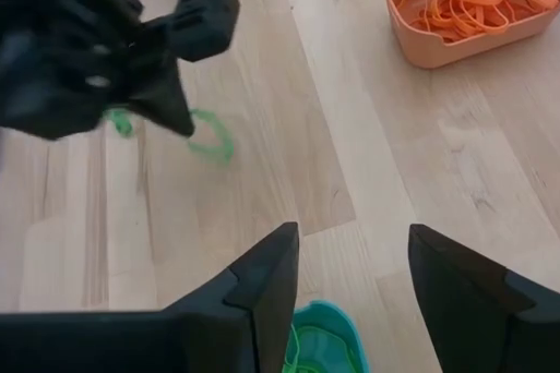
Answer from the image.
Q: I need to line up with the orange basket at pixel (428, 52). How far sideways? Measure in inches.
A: right by 3.1
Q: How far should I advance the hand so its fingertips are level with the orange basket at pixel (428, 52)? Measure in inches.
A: 9.0
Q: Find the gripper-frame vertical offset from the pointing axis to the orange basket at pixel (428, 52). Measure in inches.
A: up by 2.0
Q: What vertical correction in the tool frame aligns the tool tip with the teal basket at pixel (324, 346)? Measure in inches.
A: down by 6.1
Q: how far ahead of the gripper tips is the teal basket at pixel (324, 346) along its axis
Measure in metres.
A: 0.107
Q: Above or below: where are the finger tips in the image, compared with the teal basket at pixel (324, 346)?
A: above
